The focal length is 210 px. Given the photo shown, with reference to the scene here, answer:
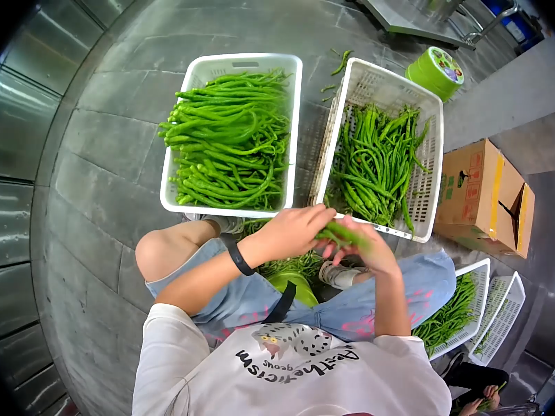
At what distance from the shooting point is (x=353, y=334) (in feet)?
1.343

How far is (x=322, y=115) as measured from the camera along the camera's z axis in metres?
0.838

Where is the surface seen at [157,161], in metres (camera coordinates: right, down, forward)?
(-0.554, -0.217, 0.851)

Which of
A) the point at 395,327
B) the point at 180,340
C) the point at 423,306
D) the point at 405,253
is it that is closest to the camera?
the point at 180,340

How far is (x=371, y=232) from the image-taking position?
0.297 m

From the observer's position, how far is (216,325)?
38.1 centimetres

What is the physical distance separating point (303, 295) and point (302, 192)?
0.389m

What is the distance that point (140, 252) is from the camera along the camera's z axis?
1.157 ft

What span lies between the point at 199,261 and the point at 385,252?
0.329 m

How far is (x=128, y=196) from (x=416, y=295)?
1194mm

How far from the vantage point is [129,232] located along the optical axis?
0.871 metres

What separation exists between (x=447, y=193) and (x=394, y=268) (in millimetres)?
548

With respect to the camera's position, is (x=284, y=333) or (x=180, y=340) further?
(x=284, y=333)

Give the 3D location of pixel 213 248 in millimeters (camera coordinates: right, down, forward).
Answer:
(-142, 88, 448)

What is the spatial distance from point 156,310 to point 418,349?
0.456 meters

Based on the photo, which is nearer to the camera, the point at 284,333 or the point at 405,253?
the point at 284,333

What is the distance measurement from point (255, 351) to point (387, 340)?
229 millimetres

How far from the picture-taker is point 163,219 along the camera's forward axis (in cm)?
84.2

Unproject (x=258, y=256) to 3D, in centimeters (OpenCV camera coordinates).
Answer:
(-3.0, 7.5, 32.5)

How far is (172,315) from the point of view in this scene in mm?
275

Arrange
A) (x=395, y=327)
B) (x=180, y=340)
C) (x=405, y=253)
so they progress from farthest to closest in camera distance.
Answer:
1. (x=405, y=253)
2. (x=395, y=327)
3. (x=180, y=340)

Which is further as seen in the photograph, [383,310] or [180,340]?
[383,310]

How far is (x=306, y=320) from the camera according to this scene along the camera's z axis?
0.444 m
